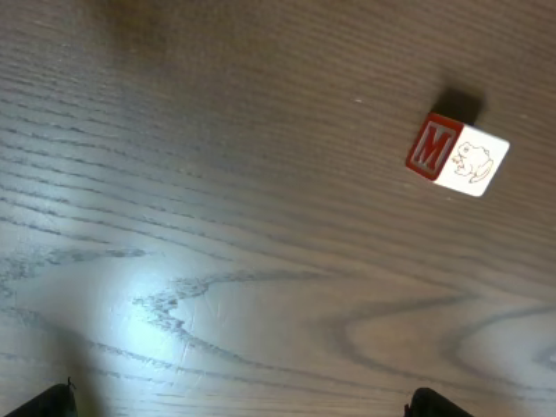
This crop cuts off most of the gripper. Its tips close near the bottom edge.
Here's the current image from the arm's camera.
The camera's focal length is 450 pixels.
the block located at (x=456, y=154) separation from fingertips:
6.9 in
